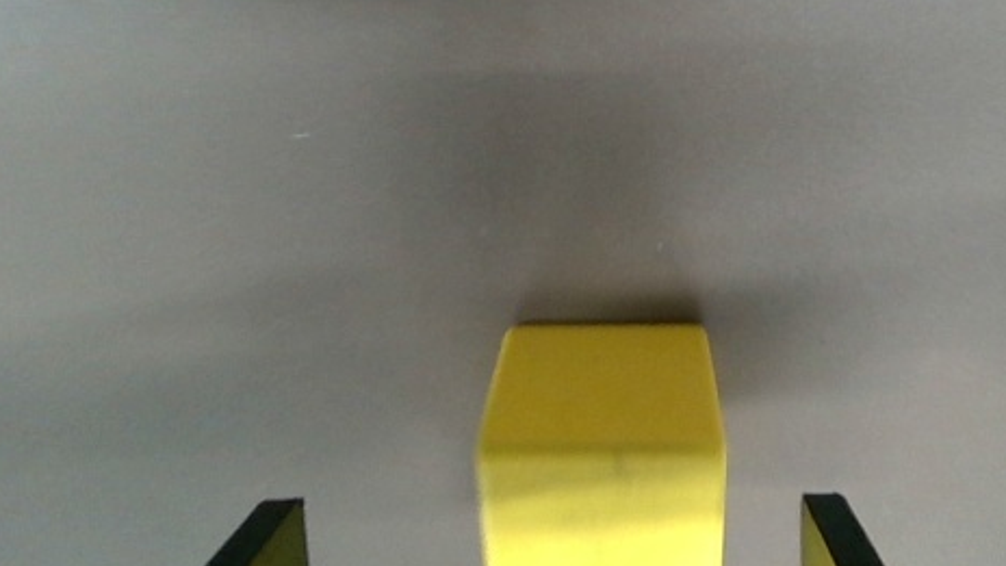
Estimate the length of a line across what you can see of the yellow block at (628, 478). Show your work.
Actual size ≈ 5.0 cm
Endpoints: (478, 478), (725, 478)
Apparent size = 725 − 478 = 247 px
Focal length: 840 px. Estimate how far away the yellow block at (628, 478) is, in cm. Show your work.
Depth = focal length × actual size ÷ apparent size = 840 × 5.0 ÷ 247 = 17.0 cm
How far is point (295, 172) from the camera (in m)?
0.200
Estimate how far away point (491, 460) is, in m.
0.169
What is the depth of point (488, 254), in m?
0.207
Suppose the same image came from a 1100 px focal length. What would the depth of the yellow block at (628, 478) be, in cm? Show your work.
Depth = focal length × actual size ÷ apparent size = 1100 × 5.0 ÷ 247 = 22.3 cm
